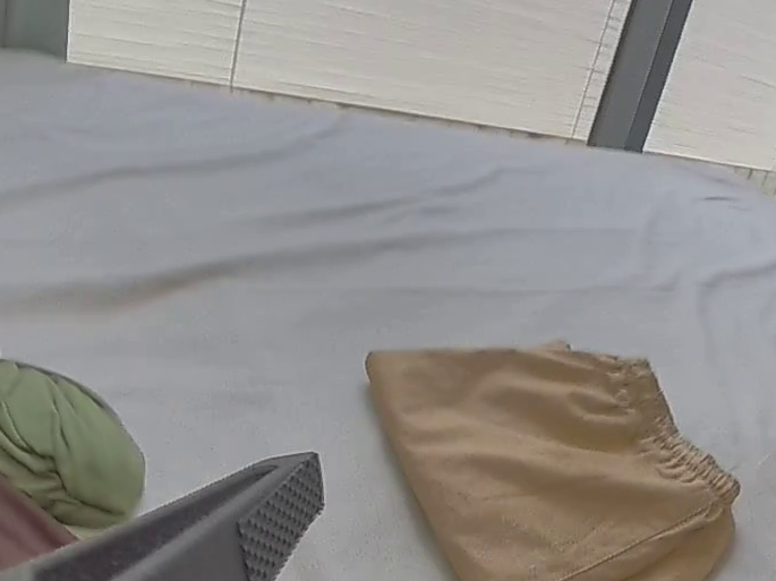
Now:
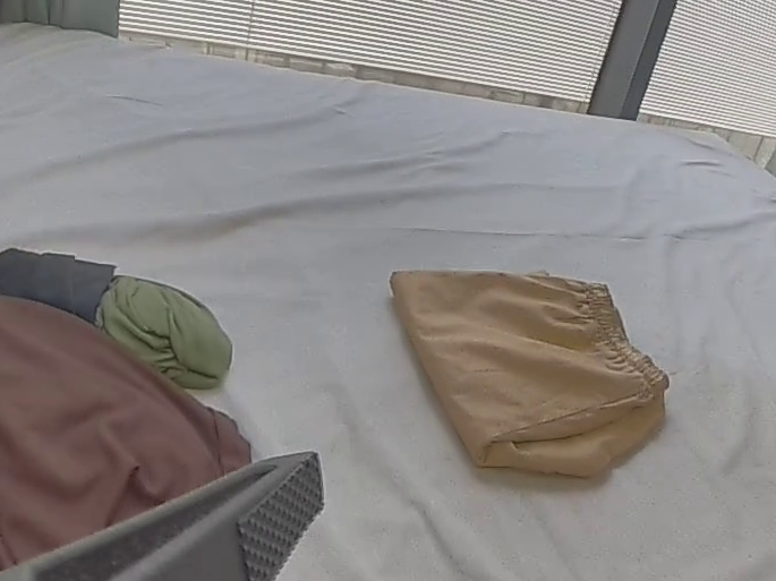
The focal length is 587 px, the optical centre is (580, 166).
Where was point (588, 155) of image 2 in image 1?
[596, 192]
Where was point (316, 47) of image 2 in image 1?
[293, 83]
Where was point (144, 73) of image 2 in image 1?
[87, 99]
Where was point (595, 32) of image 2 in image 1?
[590, 72]
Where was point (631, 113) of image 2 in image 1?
[636, 150]
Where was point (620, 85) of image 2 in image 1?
[620, 126]
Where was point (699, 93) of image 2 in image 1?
[702, 133]
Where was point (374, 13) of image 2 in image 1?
[354, 35]
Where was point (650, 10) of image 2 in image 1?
[656, 32]
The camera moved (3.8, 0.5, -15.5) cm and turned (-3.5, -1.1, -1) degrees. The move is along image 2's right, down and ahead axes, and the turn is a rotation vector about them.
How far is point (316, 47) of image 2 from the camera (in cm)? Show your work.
In image 1: (293, 83)
Lens distortion: too large to triangulate
Depth ~ 136.9 cm
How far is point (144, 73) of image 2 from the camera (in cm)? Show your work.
In image 1: (87, 99)
Lens distortion: too large to triangulate
Depth ~ 92.6 cm
